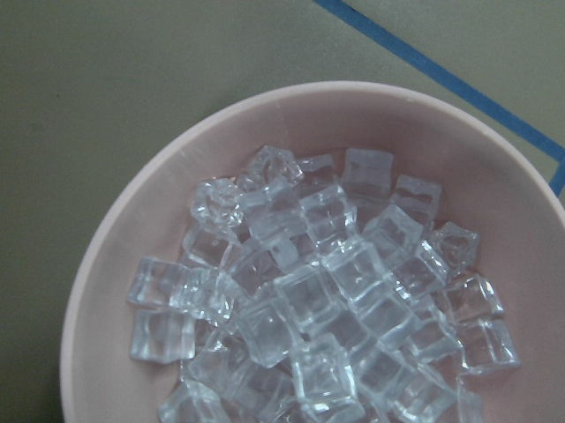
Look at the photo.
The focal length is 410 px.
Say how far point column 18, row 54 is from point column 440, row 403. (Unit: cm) 28.9 cm
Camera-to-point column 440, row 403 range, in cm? 19.5 cm
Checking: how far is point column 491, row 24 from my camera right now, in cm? 26.2 cm
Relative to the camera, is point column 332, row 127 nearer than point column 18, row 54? yep
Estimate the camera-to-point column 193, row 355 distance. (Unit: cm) 19.1 cm
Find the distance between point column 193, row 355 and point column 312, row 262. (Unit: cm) 7.0 cm
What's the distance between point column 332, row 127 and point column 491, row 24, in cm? 16.2 cm
